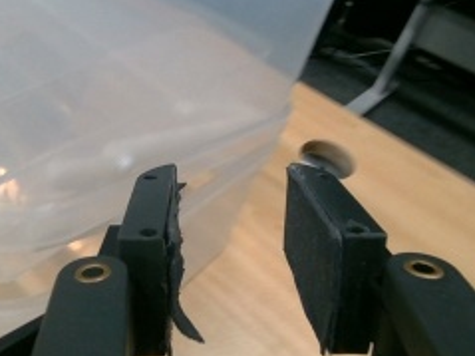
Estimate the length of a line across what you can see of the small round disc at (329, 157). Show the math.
Actual span ≈ 4.9 cm
Endpoints: (304, 145), (354, 169)
Apparent span = √((354 - 304)² + (169 - 145)²) = 55 px
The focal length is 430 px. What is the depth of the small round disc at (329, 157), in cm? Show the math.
Depth = focal length × actual span / apparent span = 430 × 4.9 / 55 = 38.3 cm
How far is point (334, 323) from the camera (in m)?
0.076
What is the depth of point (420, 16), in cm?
144.4
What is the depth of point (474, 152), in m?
1.545
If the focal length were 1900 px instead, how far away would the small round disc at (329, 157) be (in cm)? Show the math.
Depth = focal length × actual span / apparent span = 1900 × 4.9 / 55 = 169.3 cm
